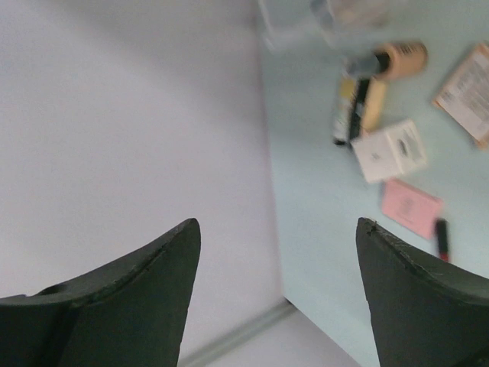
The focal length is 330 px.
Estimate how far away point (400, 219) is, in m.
0.42
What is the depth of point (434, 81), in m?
0.34
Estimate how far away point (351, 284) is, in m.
0.56
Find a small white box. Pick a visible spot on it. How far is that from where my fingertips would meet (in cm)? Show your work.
Where the fingertips would meet: at (277, 224), depth ~ 14.9 cm
Small white box: at (390, 153), depth ~ 35.4 cm
Ahead = object depth - fingertip depth = 35.4 - 14.9 = 20.5 cm
Right of the fingertips ~ 12.0 cm
Down from the fingertips ~ -5.2 cm
Straight-line distance = sqrt(ahead**2 + right**2 + down**2) = sqrt(20.5**2 + 12.0**2 + (-5.2)**2) = 24.3 cm
